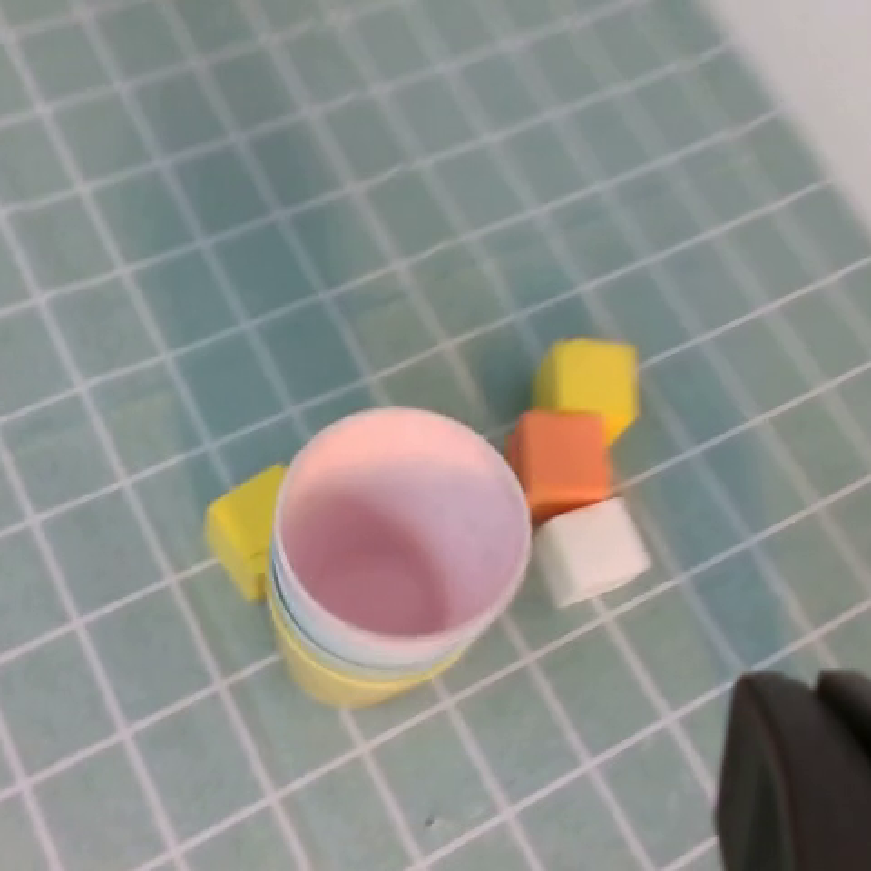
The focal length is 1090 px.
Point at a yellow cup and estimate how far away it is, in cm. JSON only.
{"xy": [327, 685], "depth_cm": 39.3}
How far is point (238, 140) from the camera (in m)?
0.561
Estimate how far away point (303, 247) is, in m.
0.541
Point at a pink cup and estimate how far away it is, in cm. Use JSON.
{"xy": [403, 525], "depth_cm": 39.4}
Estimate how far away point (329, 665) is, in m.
0.362
